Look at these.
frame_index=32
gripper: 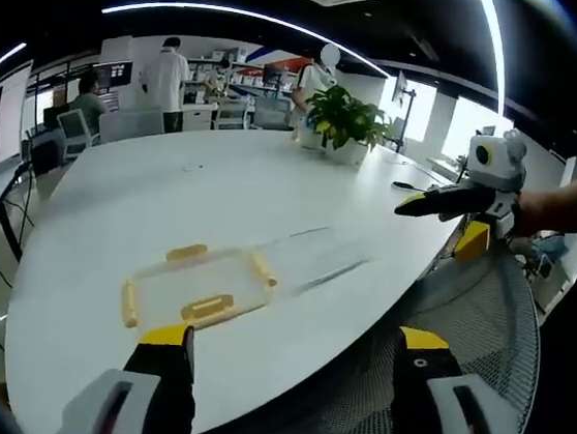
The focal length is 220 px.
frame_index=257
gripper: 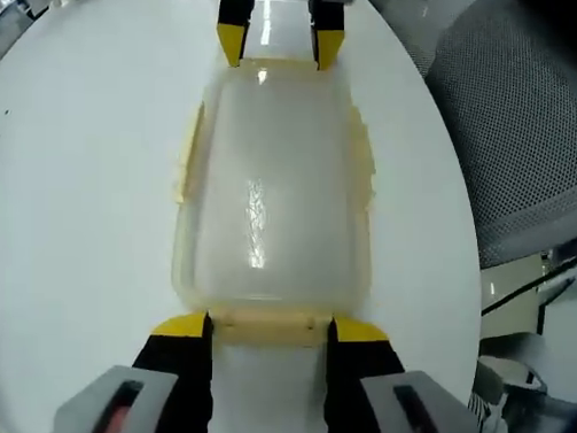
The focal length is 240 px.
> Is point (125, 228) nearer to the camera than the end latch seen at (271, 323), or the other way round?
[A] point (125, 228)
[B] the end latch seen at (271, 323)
[B]
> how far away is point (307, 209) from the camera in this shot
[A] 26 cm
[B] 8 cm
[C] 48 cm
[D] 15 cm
[D]
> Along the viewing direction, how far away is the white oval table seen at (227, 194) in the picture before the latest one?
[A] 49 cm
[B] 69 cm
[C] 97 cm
[A]
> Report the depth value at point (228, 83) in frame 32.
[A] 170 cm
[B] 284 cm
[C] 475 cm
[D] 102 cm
[C]
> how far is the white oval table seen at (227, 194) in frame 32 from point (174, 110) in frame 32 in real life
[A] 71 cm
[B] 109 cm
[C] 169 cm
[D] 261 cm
[D]
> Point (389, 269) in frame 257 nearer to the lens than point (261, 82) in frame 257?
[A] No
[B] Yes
[B]
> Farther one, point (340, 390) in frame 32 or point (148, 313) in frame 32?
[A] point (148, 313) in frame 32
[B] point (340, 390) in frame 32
[A]
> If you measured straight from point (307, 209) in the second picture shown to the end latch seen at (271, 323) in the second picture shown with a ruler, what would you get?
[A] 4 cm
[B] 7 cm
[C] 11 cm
[B]
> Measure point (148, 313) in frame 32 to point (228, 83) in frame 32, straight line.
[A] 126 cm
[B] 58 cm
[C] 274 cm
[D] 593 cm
[D]
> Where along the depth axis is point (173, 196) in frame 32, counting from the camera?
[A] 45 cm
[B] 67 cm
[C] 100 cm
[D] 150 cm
[A]
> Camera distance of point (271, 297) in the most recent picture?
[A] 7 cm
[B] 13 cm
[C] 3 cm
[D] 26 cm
[B]
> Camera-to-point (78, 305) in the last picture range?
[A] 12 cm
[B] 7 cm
[A]
